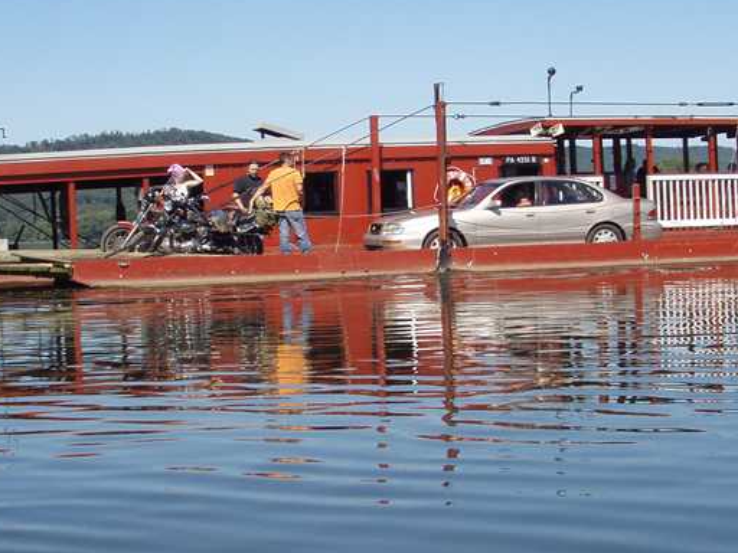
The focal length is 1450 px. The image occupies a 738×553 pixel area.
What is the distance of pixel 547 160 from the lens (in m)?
29.8

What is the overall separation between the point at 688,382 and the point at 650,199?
64.7 feet

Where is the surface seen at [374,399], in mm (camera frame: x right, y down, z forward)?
(30, 738, 8654)

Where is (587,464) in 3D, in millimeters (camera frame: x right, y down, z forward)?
(938, 808, 6196)

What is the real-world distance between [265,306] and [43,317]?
2.73 m

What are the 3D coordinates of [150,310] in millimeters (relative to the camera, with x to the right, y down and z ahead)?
(-2759, 428, 18290)

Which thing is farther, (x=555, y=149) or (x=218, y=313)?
(x=555, y=149)

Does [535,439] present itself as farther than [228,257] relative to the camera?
No

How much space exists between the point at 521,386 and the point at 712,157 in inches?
901

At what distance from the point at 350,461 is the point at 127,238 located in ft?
61.2

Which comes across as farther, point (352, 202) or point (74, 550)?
point (352, 202)

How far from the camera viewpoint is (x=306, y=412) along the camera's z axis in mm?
8236

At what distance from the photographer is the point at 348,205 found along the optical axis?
1094 inches

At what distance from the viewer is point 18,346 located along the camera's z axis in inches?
542

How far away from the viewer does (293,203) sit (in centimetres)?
2327

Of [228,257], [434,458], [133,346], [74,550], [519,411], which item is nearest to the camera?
[74,550]

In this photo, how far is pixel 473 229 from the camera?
24.2 metres

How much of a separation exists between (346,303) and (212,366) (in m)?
7.15

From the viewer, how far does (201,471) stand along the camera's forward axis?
6.41m

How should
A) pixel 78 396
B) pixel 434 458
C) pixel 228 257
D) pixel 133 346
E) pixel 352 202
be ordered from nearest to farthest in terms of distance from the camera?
pixel 434 458 < pixel 78 396 < pixel 133 346 < pixel 228 257 < pixel 352 202

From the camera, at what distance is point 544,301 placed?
16.8 metres

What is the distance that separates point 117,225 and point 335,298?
303 inches

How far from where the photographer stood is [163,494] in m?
5.94
